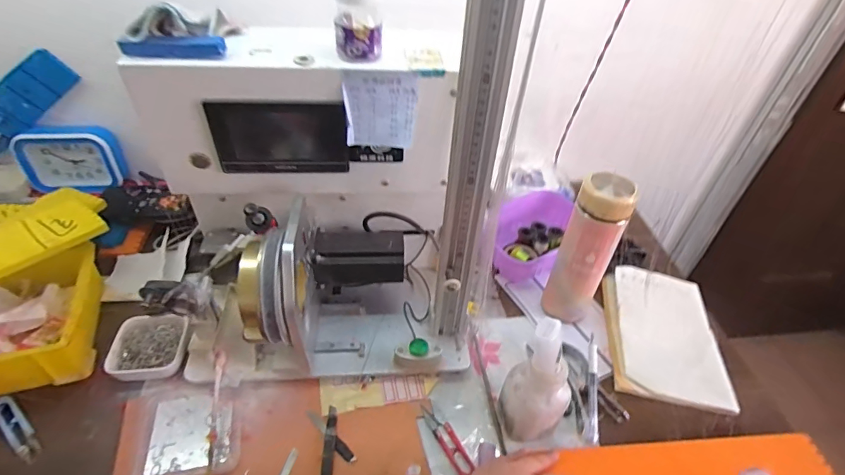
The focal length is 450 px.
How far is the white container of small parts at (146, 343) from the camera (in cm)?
56.2
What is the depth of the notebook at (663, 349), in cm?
63.1
